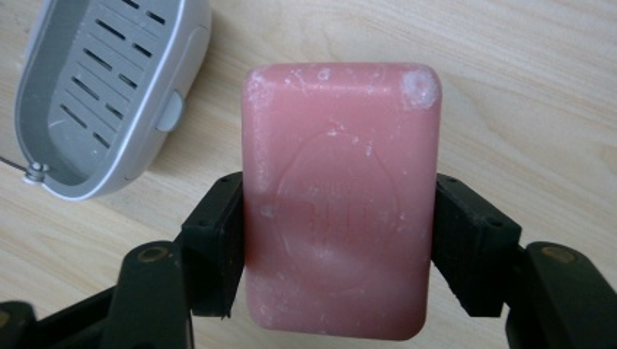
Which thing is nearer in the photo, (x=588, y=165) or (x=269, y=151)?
(x=269, y=151)

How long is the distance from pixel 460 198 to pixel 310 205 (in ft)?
0.12

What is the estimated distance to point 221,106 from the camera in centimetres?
18.6

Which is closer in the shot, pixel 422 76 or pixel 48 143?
pixel 422 76

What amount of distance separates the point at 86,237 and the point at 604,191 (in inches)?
12.02

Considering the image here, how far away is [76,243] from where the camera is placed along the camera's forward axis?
0.21m

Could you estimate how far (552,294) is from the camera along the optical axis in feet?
0.18

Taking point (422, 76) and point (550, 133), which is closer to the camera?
point (422, 76)

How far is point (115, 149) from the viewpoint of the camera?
13.7 centimetres

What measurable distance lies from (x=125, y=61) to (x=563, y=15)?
8.58 inches

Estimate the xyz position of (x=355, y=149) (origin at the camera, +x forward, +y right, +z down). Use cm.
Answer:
(7.6, 1.1, -0.6)

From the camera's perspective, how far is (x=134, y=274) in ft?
0.20

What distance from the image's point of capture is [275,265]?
82 millimetres

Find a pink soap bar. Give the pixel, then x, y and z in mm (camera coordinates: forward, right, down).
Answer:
(339, 197), at (78, 8, 6)

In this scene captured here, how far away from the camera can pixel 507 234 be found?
2.68 inches

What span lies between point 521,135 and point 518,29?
54mm

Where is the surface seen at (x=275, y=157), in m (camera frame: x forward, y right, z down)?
(0.078, -0.008, -0.004)

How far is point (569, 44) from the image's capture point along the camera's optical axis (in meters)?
0.16
